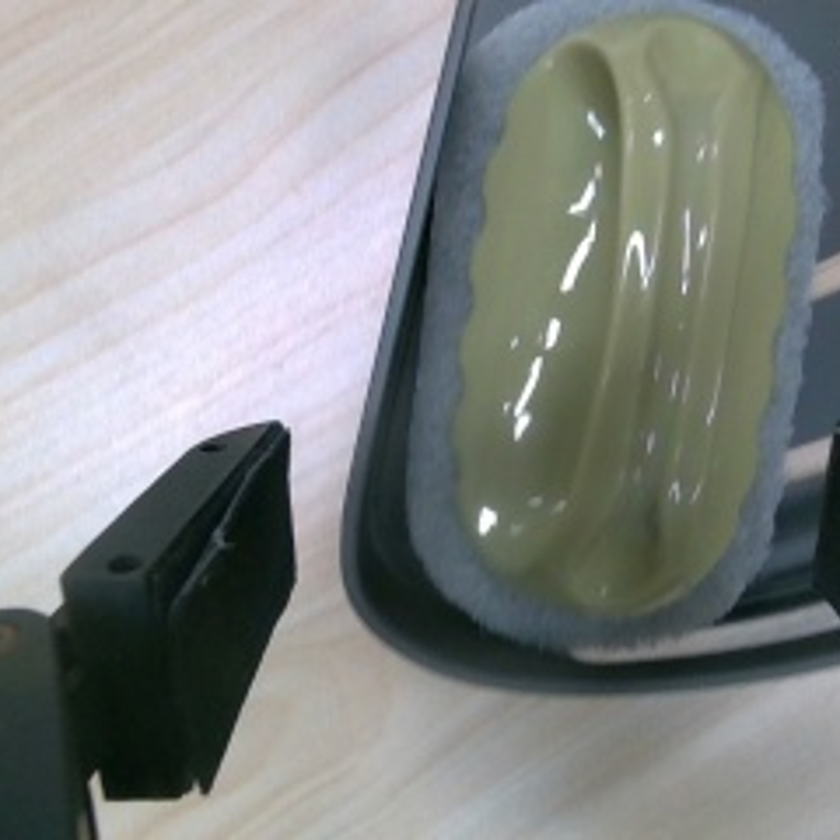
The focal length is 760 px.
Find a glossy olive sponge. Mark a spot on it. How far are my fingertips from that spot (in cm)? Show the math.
Where the fingertips would meet: at (548, 463), depth ≈ 11.2 cm
Glossy olive sponge: at (631, 197), depth ≈ 13.0 cm
Ahead = object depth − fingertip depth = 13.0 − 11.2 = 1.8 cm
Right of the fingertips ≈ 1.6 cm
Down from the fingertips ≈ -4.4 cm
Total distance = √(ahead² + right² + down²) = √(1.8² + 1.6² + (-4.4)²) = 5.0 cm
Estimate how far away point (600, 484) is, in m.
0.14
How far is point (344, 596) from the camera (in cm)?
18.2
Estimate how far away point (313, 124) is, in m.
0.17
